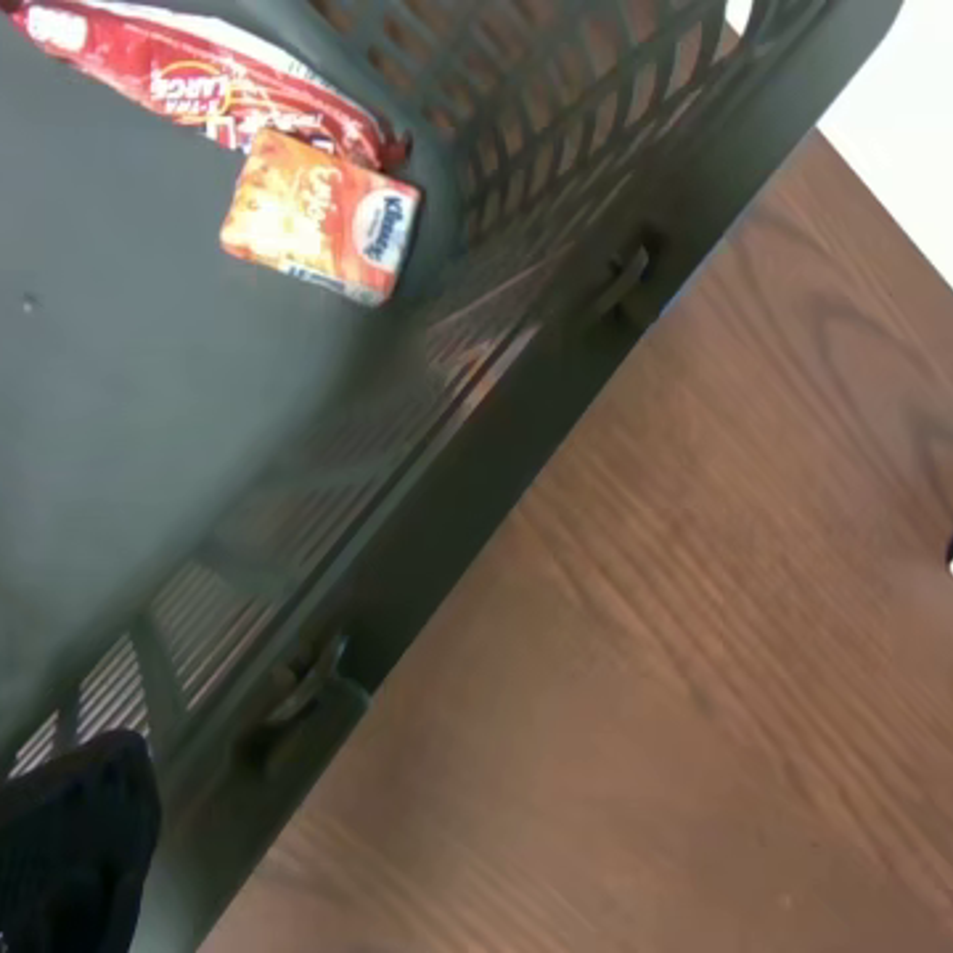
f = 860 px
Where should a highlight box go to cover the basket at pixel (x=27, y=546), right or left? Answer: left
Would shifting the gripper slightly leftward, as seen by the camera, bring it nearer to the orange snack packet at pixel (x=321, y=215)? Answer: yes
